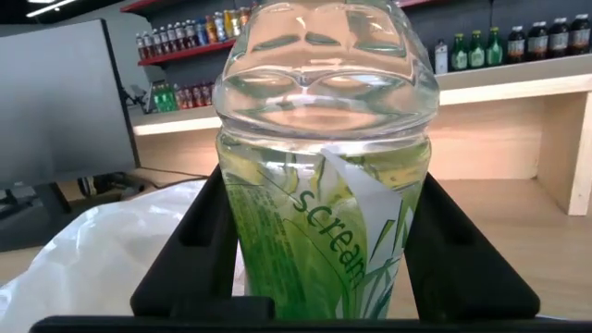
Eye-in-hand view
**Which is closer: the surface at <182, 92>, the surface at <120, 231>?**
the surface at <120, 231>

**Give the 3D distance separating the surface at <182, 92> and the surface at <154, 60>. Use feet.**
0.9ft

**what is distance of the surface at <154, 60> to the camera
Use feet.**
6.8ft

